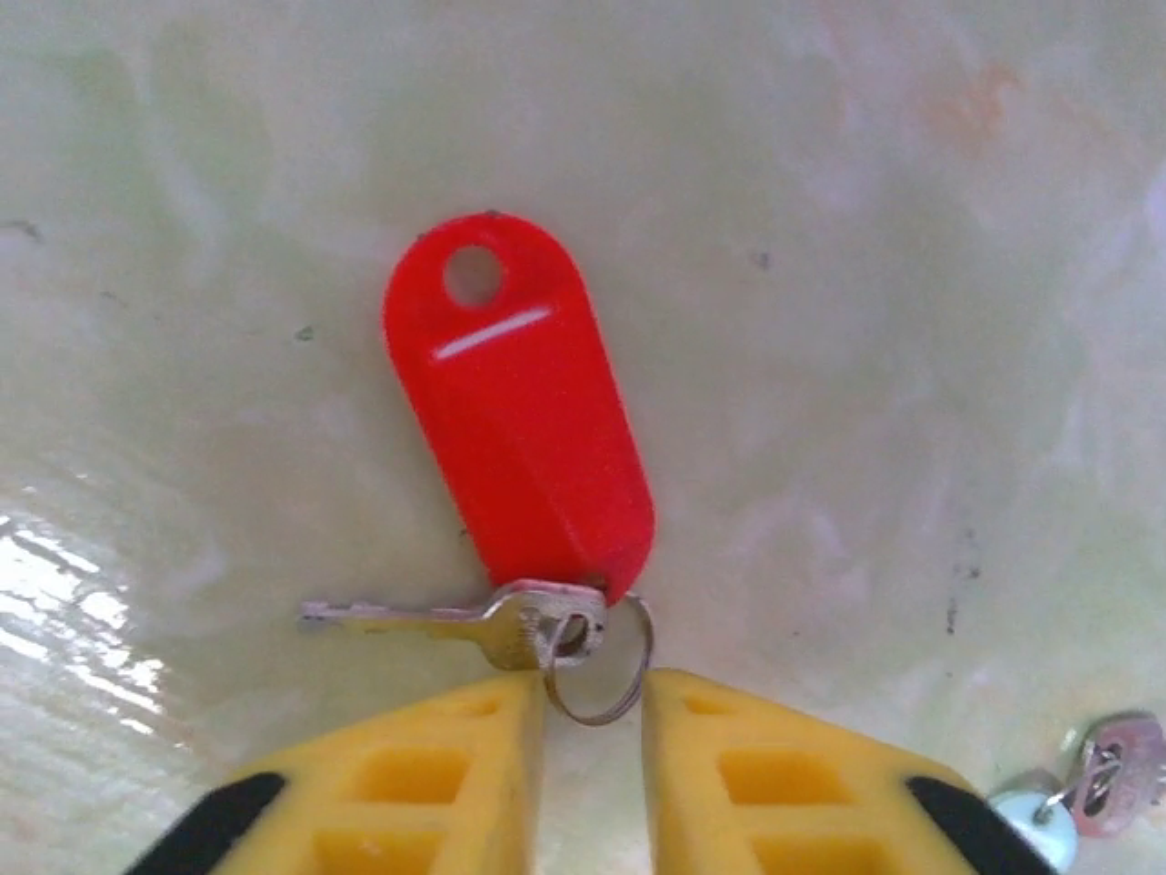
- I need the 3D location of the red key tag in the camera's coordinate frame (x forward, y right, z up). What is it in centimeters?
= (7.3, -0.8, 0.6)
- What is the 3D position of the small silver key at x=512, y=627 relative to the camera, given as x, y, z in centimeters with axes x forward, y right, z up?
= (8.5, -0.8, -2.3)
